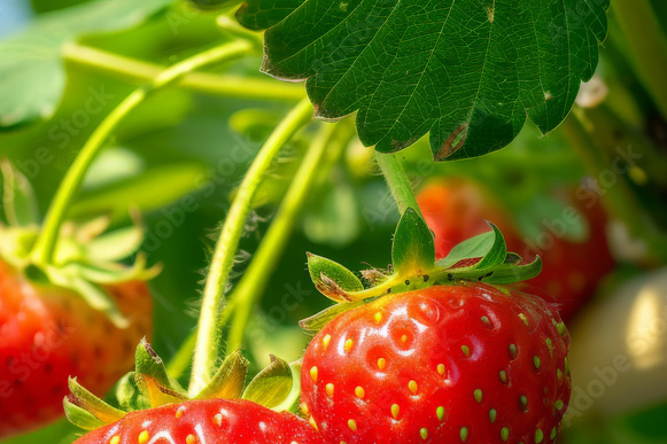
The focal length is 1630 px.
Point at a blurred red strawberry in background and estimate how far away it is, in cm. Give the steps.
Location: (548, 240)
Edges: (417, 196), (614, 267)
Span in the image = √((614 − 417)² + (267 − 196)²) = 209 px
Actual span ≈ 3.0 cm
Distance from the camera = focal length × actual span / span in the image = 1630 × 3.0 / 209 = 23.4 cm
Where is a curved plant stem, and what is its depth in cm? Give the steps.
Location: (233, 242)
Edges: (189, 391), (302, 100)
Span in the image = √((302 − 189)² + (391 − 100)²) = 312 px
Actual span ≈ 3.5 cm
Distance from the camera = focal length × actual span / span in the image = 1630 × 3.5 / 312 = 18.3 cm
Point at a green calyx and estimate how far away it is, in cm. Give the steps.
Location: (418, 267)
Edges: (317, 286), (537, 256)
Span in the image = √((537 − 317)² + (286 − 256)²) = 222 px
Actual span ≈ 2.4 cm
Distance from the camera = focal length × actual span / span in the image = 1630 × 2.4 / 222 = 17.6 cm
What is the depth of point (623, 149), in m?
0.211
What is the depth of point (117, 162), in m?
0.271
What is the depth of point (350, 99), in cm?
17.1
